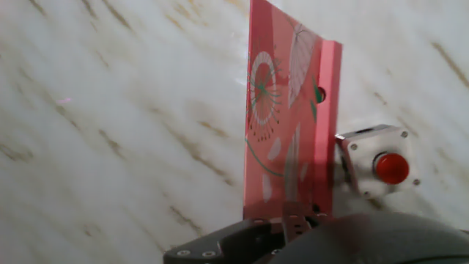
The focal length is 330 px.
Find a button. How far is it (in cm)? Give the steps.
Pixel: (391, 165)
Opposite edges: (392, 153), (392, 184)
Apparent span = 184 - 153 = 31 px
Real span ≈ 3.4 cm
Depth = focal length * real span / apparent span = 330 * 3.4 / 31 = 36.2 cm
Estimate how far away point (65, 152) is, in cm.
49.0
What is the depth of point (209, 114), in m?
0.464
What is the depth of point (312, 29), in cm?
43.8
